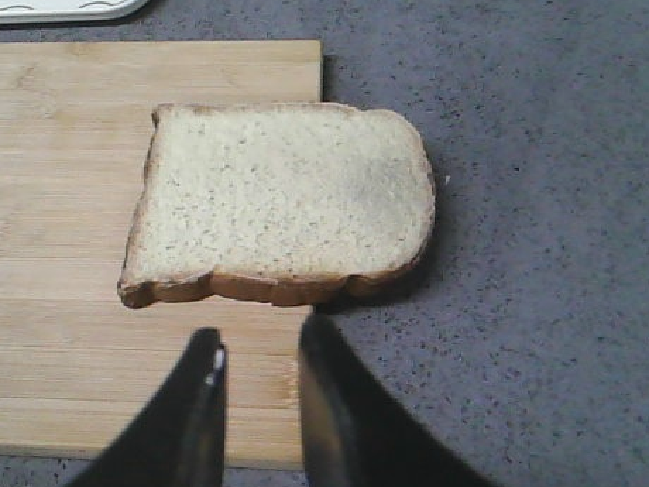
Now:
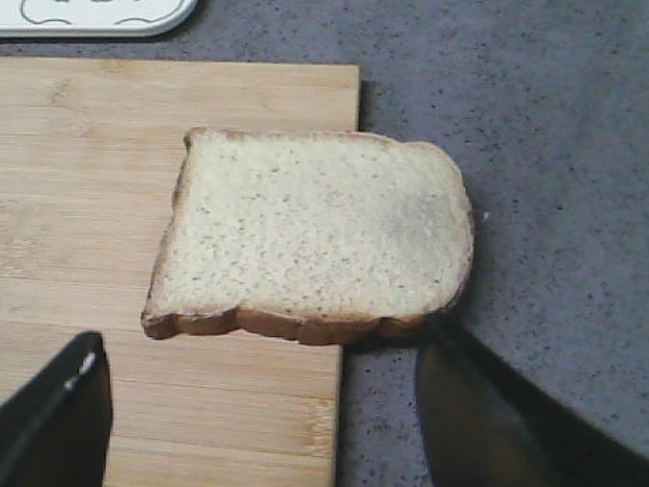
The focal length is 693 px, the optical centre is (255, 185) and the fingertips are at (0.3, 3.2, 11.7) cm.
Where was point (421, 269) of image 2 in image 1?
[386, 228]
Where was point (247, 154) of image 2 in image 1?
[214, 128]
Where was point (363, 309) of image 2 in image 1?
[332, 269]
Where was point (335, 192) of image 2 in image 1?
[301, 160]
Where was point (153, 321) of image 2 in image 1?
[129, 289]
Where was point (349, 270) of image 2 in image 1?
[317, 233]
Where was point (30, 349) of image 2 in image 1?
[9, 323]
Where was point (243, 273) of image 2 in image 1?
[215, 240]
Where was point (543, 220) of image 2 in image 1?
[502, 181]
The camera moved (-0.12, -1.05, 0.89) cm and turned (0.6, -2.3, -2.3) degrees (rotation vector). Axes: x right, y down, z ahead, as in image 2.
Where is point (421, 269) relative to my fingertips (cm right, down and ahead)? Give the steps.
Same point in image 1: (386, 228)
Lens distortion: small
With the camera's turn undone = (386, 228) rotated by (-0.6, 2.3, 2.3) degrees = (413, 242)
Shift in y = 242 - 269 = -27 px
Pixels from centre = 242 - 185 = 57 px
Depth = (focal length * move down - pixels from centre * move ahead) / shift = (693 * (-1.05) - 57 * 0.89) / (-27) = (-727.65 - 50.73) / (-27) = -778.38 / (-27) = 28.8 cm
Right of the camera = (x - centre x) * depth / focal length = (421 - 255) * 28.8 / 693 = 6.9 cm
Down from the camera = (y - centre y) * depth / focal length = (269 - 185) * 28.8 / 693 = 3.5 cm
From the fingertips = (right, down, depth) - fingertips = (6.9, 3.5, 28.8) - (0.3, 3.2, 11.7) = (6.6, 0.3, 17.1) cm
Between the fingers? no
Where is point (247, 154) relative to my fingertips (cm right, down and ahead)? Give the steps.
Same point in image 1: (214, 128)
Lens distortion: small
With the camera's turn undone = (214, 128) rotated by (-0.6, 2.3, 2.3) degrees = (244, 134)
Shift in y = 134 - 154 = -20 px
Pixels from centre = 134 - 185 = -51 px
Depth = (focal length * move down - pixels from centre * move ahead) / shift = (693 * (-1.05) - (-51) * 0.89) / (-20) = (-727.65 - (-45.39)) / (-20) = -682.26 / (-20) = 34.1 cm
Right of the camera = (x - centre x) * depth / focal length = (247 - 255) * 34.1 / 693 = -0.4 cm
Down from the camera = (y - centre y) * depth / focal length = (154 - 185) * 34.1 / 693 = -1.5 cm
From the fingertips = (right, down, depth) - fingertips = (-0.4, -1.5, 34.1) - (0.3, 3.2, 11.7) = (-0.7, -4.7, 22.4) cm
Between the fingers? no
